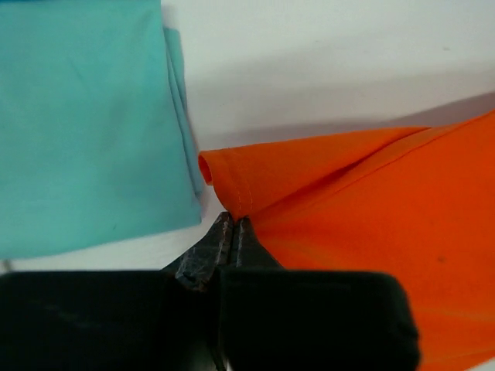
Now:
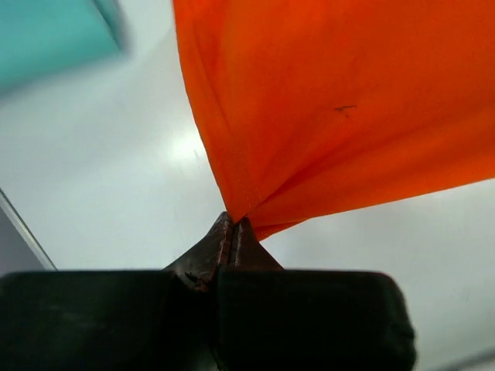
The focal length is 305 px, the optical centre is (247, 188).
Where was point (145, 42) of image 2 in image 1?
hidden
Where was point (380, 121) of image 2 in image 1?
hidden
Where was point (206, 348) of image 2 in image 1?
on the gripper
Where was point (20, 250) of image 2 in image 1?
out of view
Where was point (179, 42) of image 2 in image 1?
hidden
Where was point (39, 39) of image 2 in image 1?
[146, 222]
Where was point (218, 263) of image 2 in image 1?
on the gripper
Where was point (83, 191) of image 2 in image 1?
hidden
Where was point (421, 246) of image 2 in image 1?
out of view
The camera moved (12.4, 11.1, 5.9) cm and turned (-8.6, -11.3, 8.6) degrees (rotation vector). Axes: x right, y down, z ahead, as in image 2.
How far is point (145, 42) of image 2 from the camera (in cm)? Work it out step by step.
In image 1: hidden, so can't triangulate
Estimated depth ≈ 26.3 cm
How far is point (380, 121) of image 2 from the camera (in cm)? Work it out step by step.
In image 1: hidden, so can't triangulate
Estimated depth ≈ 24.8 cm
